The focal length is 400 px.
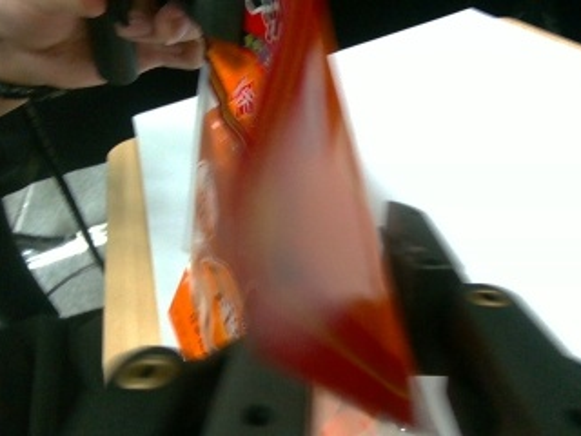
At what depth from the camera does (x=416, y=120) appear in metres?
0.385

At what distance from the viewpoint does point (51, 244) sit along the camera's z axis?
1317mm

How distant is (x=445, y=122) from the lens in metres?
0.374

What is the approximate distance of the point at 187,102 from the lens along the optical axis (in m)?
0.511

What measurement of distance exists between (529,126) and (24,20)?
1.247ft

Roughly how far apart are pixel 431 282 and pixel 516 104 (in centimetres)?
38.2

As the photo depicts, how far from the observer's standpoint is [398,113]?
1.319 feet

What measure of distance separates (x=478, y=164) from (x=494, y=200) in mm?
45

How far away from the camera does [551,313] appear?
221 millimetres

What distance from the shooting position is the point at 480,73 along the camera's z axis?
42.5cm

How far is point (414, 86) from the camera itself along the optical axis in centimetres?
43.4

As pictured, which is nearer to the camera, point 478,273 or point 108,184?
point 478,273

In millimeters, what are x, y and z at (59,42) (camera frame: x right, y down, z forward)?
(-128, -98, 231)

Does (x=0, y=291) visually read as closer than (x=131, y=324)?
No

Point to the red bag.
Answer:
(295, 200)

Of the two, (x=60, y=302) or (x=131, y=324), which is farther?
(x=60, y=302)

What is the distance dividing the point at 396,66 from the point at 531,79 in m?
0.152

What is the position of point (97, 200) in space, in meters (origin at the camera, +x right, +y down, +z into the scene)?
(-0.708, -0.064, 1.516)
